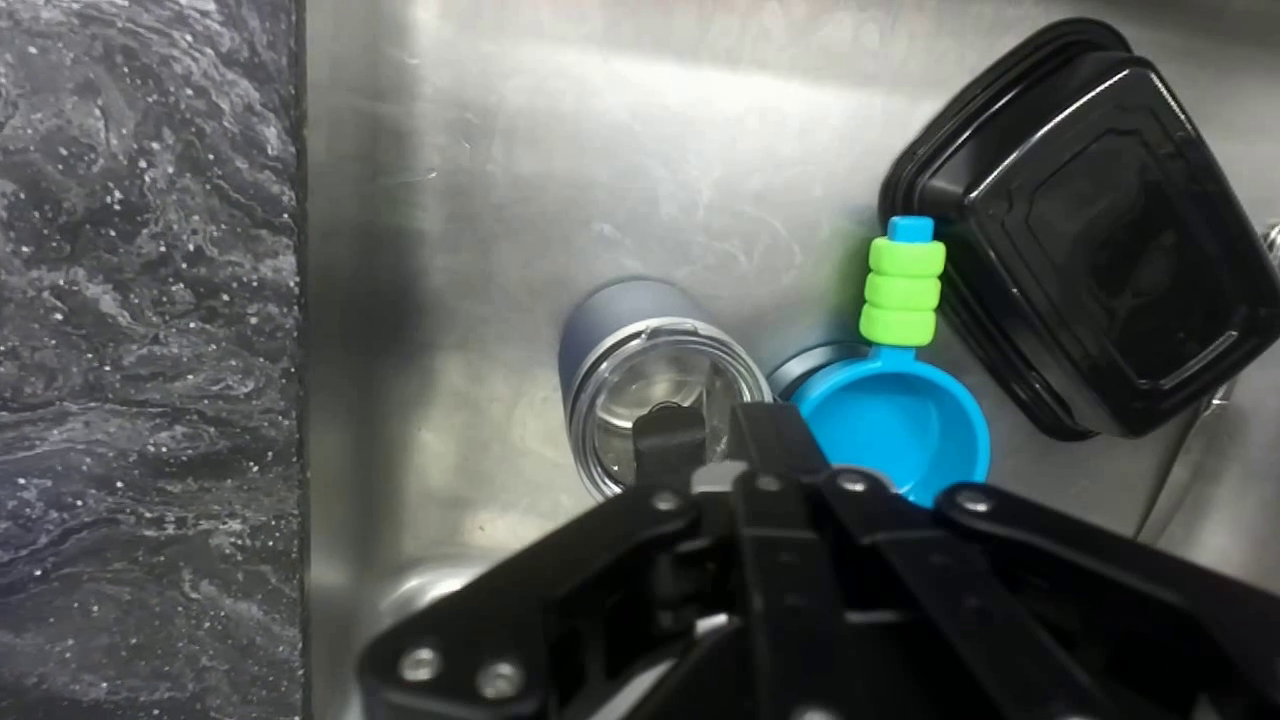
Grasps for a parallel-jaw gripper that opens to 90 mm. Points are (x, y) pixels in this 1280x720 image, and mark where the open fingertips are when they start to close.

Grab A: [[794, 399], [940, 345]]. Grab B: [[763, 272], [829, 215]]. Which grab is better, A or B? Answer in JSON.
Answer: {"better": "A", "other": "misses"}

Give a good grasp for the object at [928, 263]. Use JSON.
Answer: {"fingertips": [[879, 392], [939, 337]]}

